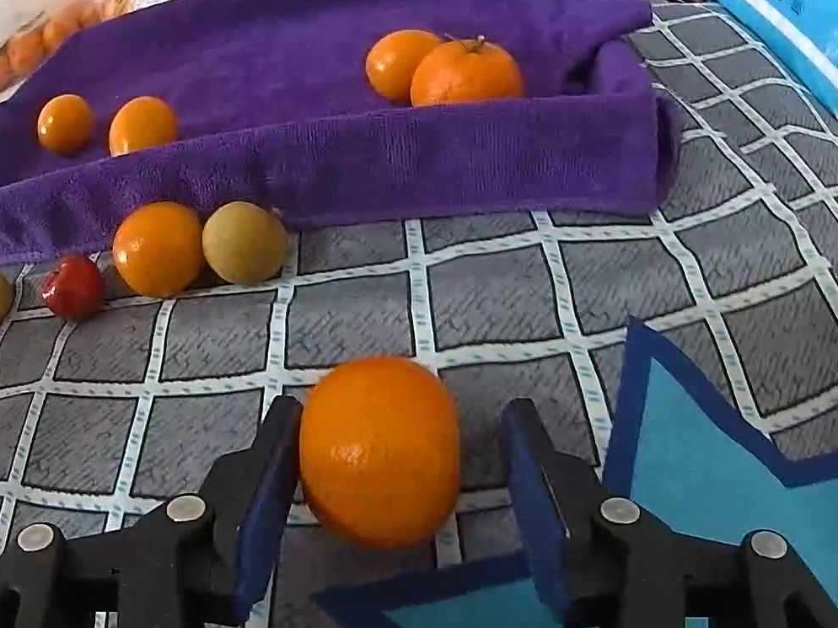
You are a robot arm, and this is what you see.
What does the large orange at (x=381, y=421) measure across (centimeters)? 3.1 cm
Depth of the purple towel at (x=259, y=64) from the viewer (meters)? 0.267 m
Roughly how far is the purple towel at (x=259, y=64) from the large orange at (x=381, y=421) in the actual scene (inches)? 9.5 in
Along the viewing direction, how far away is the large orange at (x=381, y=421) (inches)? 3.7 in
